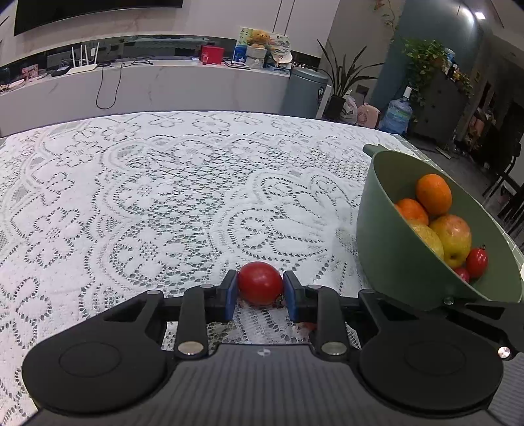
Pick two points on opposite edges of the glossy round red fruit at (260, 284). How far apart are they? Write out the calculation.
Actual size ~ 2.8 cm
Endpoints: (260, 261), (260, 304)
Size in the image = 304 - 261 = 43 px
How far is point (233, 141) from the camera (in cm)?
33.1
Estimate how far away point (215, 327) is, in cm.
14.3
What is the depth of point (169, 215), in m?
0.204
